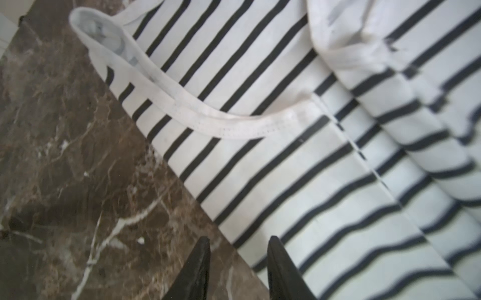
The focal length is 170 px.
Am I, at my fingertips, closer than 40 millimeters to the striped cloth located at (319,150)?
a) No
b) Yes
a
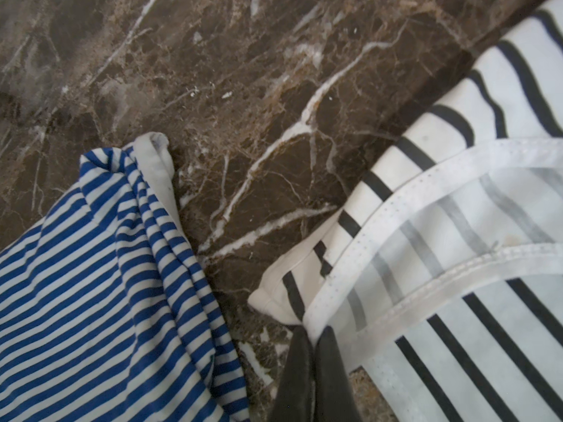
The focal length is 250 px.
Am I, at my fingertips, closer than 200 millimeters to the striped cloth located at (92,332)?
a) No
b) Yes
b
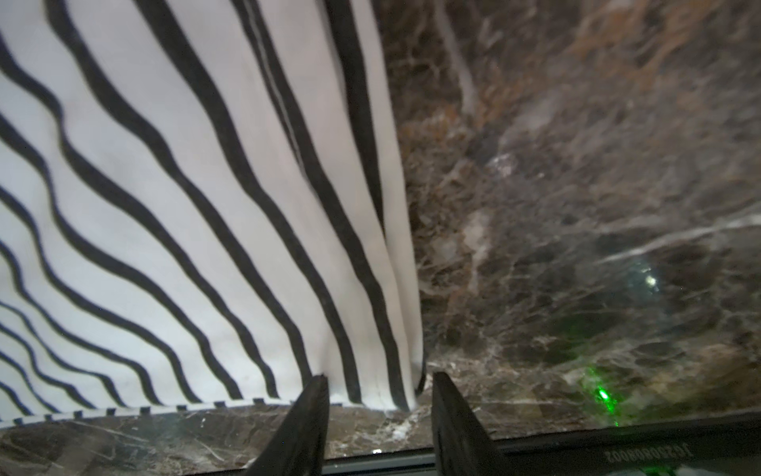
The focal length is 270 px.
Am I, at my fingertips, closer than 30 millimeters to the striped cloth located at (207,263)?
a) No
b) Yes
a
